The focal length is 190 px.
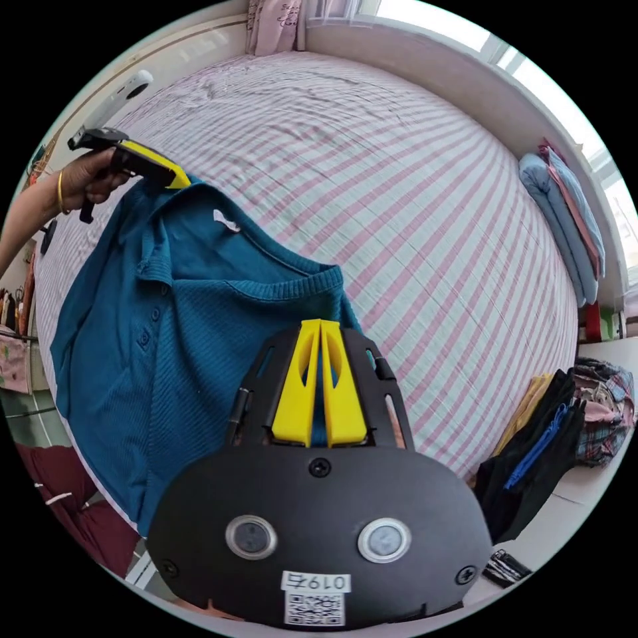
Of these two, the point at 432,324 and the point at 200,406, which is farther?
the point at 432,324

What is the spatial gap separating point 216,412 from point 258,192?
0.308 meters

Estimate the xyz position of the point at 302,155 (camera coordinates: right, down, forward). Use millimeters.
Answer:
(-27, -288, 245)

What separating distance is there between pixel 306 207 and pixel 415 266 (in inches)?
6.85

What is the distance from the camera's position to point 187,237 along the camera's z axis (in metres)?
0.221

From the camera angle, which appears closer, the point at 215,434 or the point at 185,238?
the point at 215,434

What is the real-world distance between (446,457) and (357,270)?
326mm

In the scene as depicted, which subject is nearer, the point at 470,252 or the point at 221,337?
the point at 221,337

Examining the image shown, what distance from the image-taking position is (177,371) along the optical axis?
0.625ft

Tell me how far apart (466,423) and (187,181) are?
60.9 cm

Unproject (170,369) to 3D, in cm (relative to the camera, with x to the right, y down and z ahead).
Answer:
(-18.8, 6.1, 18.9)

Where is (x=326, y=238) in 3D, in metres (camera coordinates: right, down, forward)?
(0.012, -0.109, 0.230)

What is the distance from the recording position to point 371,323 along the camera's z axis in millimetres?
223

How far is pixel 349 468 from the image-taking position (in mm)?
44

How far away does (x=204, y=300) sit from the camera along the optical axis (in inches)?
7.72

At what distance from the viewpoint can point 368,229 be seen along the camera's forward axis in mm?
235

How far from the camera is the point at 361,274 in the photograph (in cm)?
22.8

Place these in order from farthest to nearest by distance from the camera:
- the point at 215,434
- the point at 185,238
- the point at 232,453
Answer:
the point at 185,238 > the point at 215,434 > the point at 232,453

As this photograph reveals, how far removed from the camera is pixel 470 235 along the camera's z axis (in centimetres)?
25.0

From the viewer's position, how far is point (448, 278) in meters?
0.238

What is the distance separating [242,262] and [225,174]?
193 millimetres

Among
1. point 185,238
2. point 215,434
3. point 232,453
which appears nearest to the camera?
point 232,453

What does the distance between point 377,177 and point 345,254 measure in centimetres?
16.7
